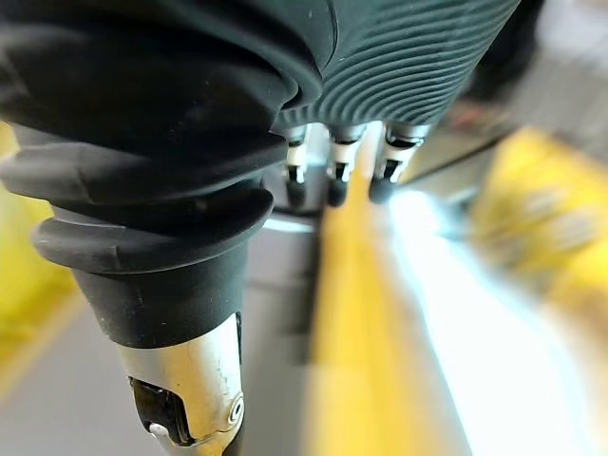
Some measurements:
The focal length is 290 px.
From the lens, the spot at pixel [181, 391] is about 8.2 centimetres away.
The spot at pixel [299, 151] sits 14.3 centimetres from the camera.
The spot at pixel [239, 264] appears at a camera distance of 7.7 centimetres.
Of the two, the spot at pixel [223, 194] and the spot at pixel [426, 107], the farther is the spot at pixel [426, 107].
Measured in 3D, the distance from the spot at pixel [163, 287] to the spot at pixel [426, 107] is 9.4 centimetres.
From the look of it, the spot at pixel [183, 420] is 8.5 centimetres from the camera.
From the look of it, the spot at pixel [163, 287] is 6.5 centimetres from the camera.
